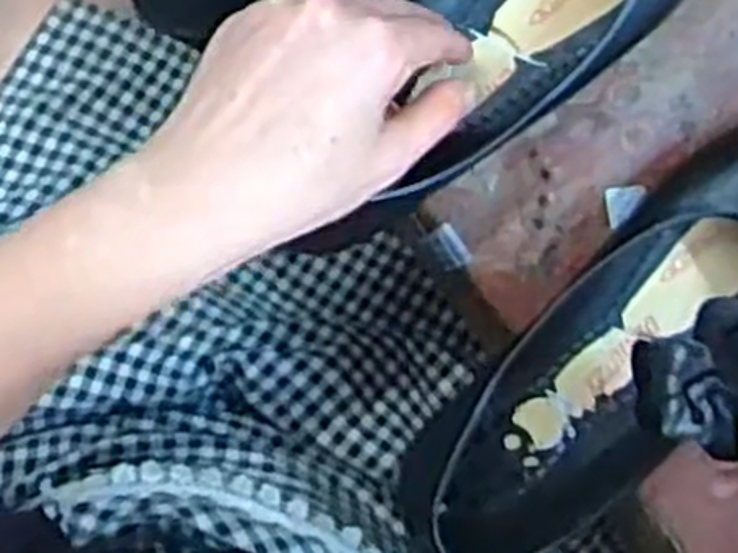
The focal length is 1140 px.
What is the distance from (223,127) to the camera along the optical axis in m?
0.38

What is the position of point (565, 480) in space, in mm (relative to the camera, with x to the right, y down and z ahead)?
(89, 91, 522)

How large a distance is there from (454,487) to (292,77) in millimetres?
226

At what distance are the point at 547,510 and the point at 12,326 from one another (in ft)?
0.86

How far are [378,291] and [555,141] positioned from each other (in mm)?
195

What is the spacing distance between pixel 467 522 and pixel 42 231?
249mm

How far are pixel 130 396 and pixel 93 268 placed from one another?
193 millimetres

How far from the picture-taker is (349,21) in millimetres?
391

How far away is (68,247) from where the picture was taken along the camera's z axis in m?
0.37

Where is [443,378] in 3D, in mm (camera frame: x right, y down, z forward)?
(41, 55, 625)

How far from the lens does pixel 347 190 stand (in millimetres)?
406

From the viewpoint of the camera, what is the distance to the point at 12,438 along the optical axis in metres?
0.55

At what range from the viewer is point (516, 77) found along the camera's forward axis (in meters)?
0.49

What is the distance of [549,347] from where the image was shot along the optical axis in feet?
1.68

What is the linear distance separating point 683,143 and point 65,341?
28.7cm

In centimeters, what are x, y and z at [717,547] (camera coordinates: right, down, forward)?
(16.1, 12.4, 53.4)

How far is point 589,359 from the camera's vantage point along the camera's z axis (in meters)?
0.52

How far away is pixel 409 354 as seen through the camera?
622 mm
